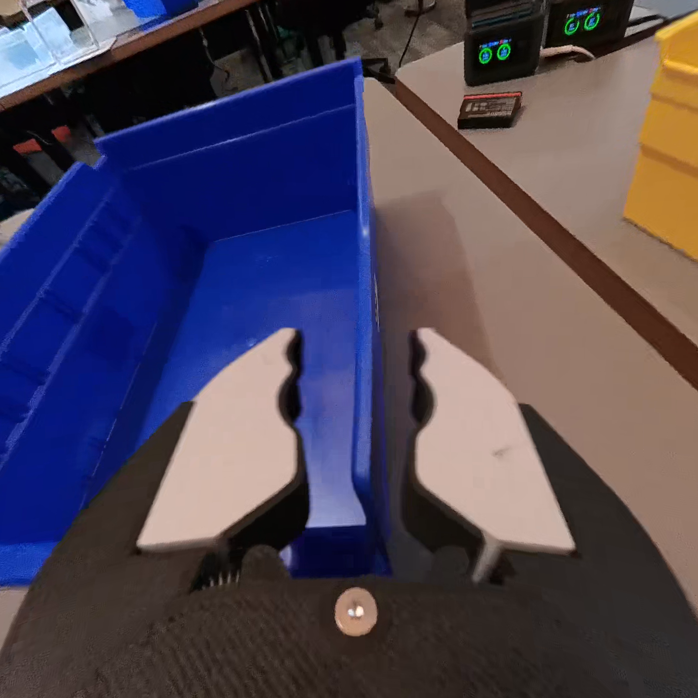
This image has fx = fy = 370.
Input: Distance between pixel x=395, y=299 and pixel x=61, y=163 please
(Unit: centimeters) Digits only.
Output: 207.1
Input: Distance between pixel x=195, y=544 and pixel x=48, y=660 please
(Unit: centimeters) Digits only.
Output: 2.1
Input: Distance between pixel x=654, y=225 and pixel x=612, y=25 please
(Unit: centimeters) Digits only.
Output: 29.6
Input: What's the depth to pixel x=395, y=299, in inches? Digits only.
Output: 10.0
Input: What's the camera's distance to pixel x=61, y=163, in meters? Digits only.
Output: 1.666
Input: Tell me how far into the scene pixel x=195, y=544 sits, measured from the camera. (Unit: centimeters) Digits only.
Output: 6.2
